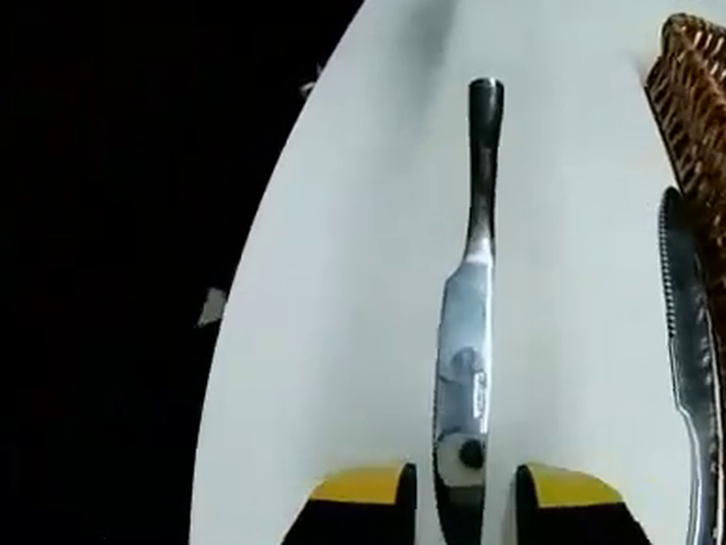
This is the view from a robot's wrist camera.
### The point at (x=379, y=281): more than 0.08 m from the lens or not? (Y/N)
Y

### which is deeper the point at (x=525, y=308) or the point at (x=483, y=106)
point at (x=483, y=106)

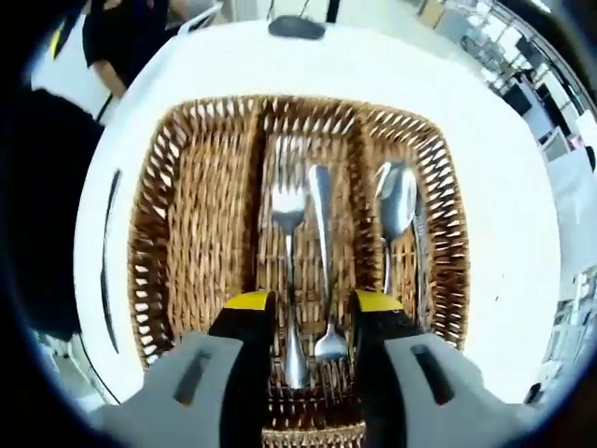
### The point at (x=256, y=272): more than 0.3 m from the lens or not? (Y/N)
N

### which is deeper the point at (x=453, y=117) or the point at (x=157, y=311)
point at (x=453, y=117)

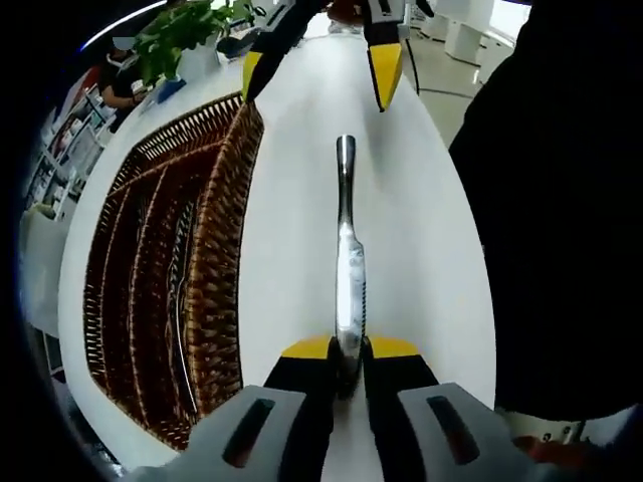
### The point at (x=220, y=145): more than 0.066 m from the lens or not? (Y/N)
Y

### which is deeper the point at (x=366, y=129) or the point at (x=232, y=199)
point at (x=366, y=129)

